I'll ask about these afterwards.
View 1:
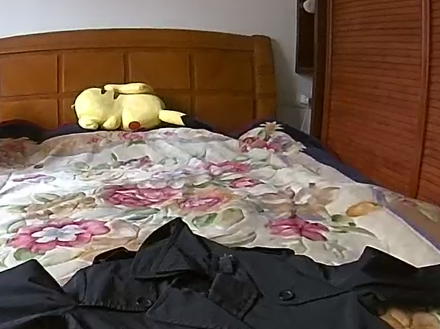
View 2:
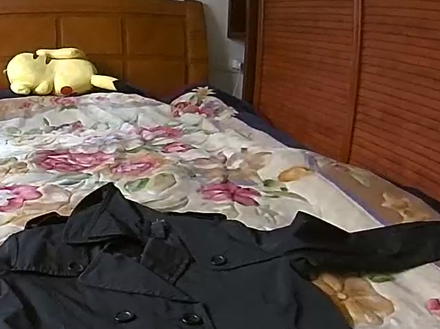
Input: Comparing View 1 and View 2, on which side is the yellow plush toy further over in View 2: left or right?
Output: left
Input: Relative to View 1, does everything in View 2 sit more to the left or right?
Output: left
